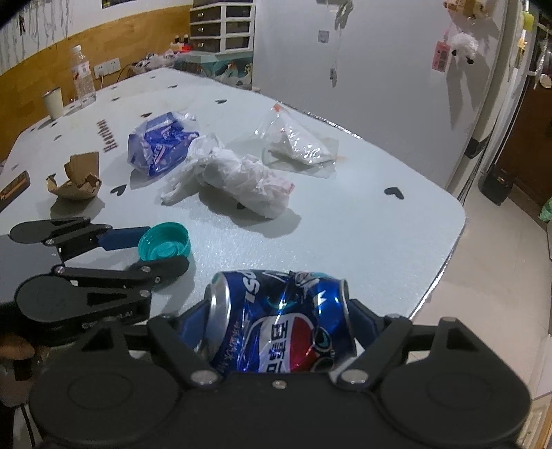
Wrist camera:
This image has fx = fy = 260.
What is the distance between the camera and the crushed blue can @ <279, 321>? Reply in plain English.
=> It's roughly 11.4 centimetres from the lens.
So how far away from us is the spot at <226, 261> in this picture? Reply in plain English.
=> It's about 22.7 centimetres away.
Find the distance between the counter @ <362, 214> and the crushed blue can @ <279, 321>. Reply in plain English.
=> roughly 19.6 centimetres
